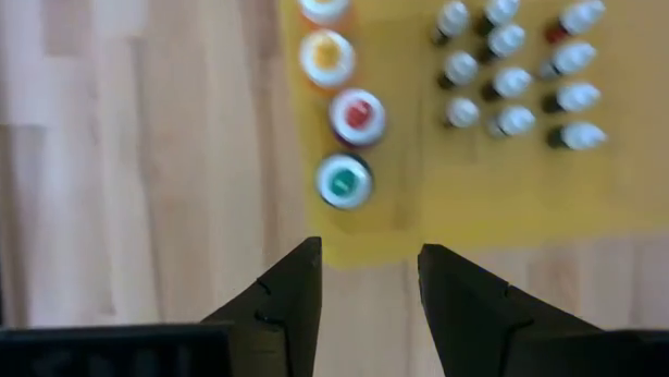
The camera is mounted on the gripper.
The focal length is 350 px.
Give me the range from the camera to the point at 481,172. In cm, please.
28.3 cm

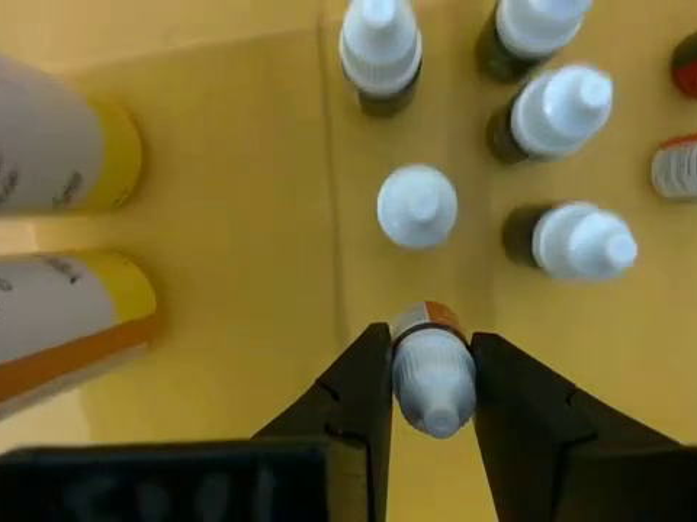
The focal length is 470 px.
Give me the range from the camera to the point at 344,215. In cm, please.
13.6 cm

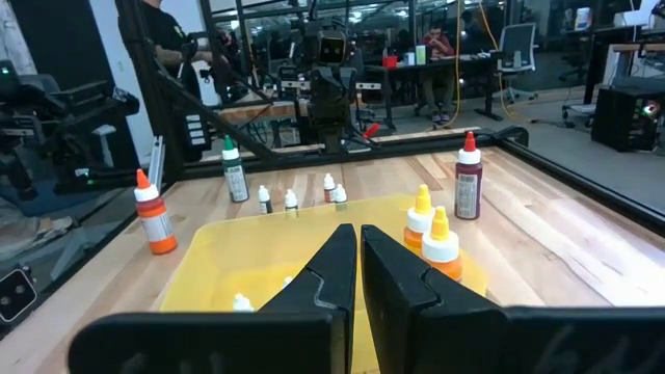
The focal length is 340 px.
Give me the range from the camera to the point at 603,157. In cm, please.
289.1 cm

